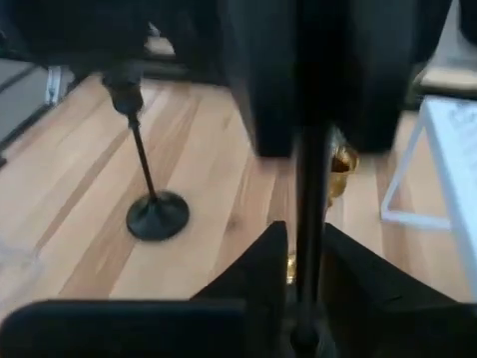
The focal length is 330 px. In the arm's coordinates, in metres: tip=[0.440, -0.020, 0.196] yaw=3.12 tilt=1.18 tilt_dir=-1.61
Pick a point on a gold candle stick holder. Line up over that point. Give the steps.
Gold candle stick holder: at (345, 158)
Spot straight below the gripper: below the image
Offset right in the image: about 0.039 m
Offset up in the image: about 0.098 m
Image right, in the arm's axes = (cos(yaw), sin(yaw)) = (cos(3.12), sin(3.12)) = (-1.000, 0.022)
Image up, in the arm's axes = (-sin(yaw), cos(yaw)) = (-0.022, -1.000)
Move = offset right * image right + offset up * image up = 0.039 * (-1.000, 0.022) + 0.098 * (-0.022, -1.000) = (-0.041, -0.097) m
Target = tip + move = (0.440, -0.020) + (-0.041, -0.097) = (0.399, -0.117) m
Distance to move = sqrt((-0.041)^2 + (-0.097)^2) = 0.105 m
Lined up before the move (within 0.02 m)? 0.105 >= 0.02, so no
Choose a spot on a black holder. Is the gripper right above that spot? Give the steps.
Black holder: at (157, 218)
Spot straight below the gripper: below the image
Offset right in the image: about -0.123 m
Offset up in the image: about 0.155 m
Image right, in the arm's axes = (cos(yaw), sin(yaw)) = (cos(3.12), sin(3.12)) = (-1.000, 0.022)
Image up, in the arm's axes = (-sin(yaw), cos(yaw)) = (-0.022, -1.000)
Move = offset right * image right + offset up * image up = -0.123 * (-1.000, 0.022) + 0.155 * (-0.022, -1.000) = (0.120, -0.158) m
Target = tip + move = (0.440, -0.020) + (0.120, -0.158) = (0.560, -0.178) m
Distance to move = sqrt(0.120^2 + (-0.158)^2) = 0.198 m
Lined up (within 0.02 m)? 0.198 >= 0.02, so no
